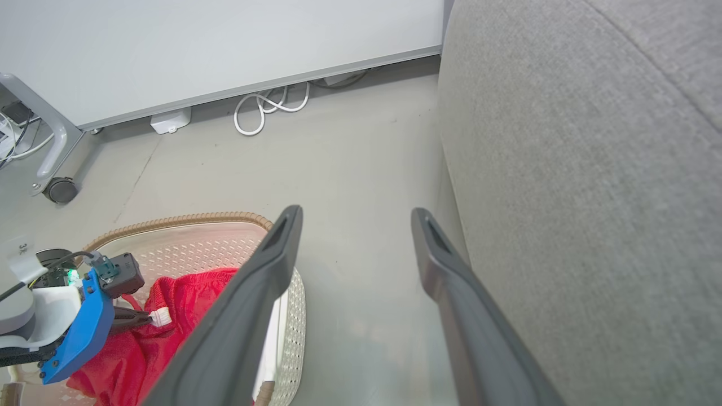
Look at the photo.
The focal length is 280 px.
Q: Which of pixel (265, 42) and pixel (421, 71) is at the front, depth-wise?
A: pixel (265, 42)
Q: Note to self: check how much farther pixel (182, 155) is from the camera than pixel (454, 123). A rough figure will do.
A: 349 millimeters
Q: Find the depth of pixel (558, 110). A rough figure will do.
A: 135 millimeters
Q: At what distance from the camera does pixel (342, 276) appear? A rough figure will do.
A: 419 millimeters
